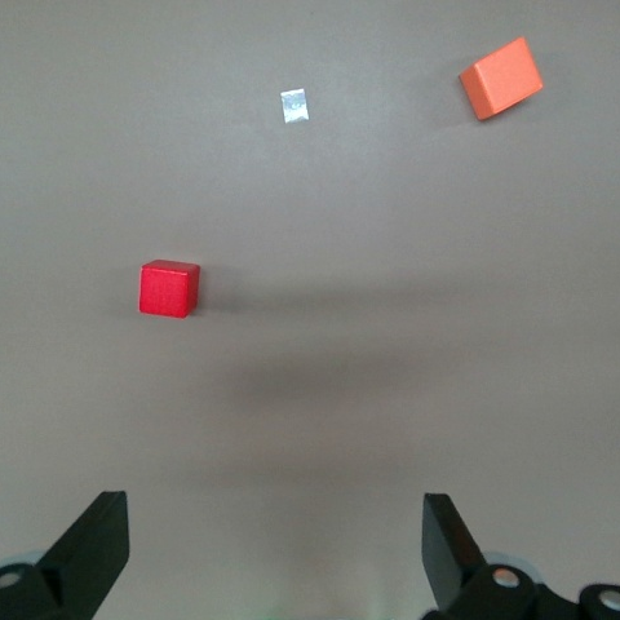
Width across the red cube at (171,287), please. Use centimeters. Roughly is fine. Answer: 6
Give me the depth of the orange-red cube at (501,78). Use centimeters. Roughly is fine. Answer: 45
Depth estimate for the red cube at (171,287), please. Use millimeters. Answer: 507
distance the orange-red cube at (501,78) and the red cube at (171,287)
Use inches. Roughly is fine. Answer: 15
